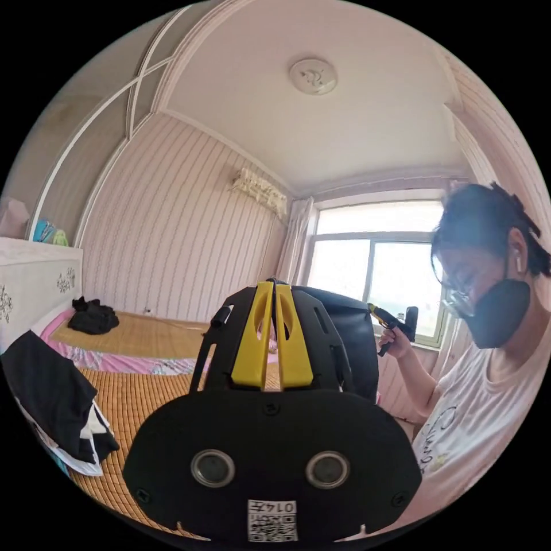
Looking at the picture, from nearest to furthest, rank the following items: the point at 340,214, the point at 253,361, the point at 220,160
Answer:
the point at 253,361 < the point at 220,160 < the point at 340,214

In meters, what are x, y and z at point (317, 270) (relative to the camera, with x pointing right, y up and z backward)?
(0.667, 0.176, -2.658)

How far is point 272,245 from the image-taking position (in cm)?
249.2

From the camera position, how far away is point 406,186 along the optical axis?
1611mm

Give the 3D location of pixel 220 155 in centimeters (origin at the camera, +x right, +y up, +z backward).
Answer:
(-74.8, 163.5, -165.6)

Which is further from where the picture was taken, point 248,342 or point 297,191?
point 297,191

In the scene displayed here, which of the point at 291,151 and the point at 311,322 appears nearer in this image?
the point at 311,322

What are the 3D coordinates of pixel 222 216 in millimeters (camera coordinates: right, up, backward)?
(-685, 819, -1876)

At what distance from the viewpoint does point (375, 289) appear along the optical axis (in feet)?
6.557

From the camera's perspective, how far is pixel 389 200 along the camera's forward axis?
1983mm

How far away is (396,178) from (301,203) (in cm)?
162.1

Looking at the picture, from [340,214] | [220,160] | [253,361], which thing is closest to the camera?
[253,361]

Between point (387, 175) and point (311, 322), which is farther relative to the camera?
point (387, 175)

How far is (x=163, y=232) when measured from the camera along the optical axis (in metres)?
1.437

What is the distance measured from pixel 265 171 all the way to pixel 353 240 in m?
1.752

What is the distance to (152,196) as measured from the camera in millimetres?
1265

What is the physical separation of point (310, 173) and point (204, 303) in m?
2.475

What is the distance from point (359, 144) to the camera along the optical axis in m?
1.448

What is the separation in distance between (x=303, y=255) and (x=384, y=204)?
1602 mm

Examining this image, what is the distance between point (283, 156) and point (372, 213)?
5.324 ft

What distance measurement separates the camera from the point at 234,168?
1.833 m

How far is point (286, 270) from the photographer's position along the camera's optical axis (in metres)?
2.499

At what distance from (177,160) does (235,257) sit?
4.736 ft
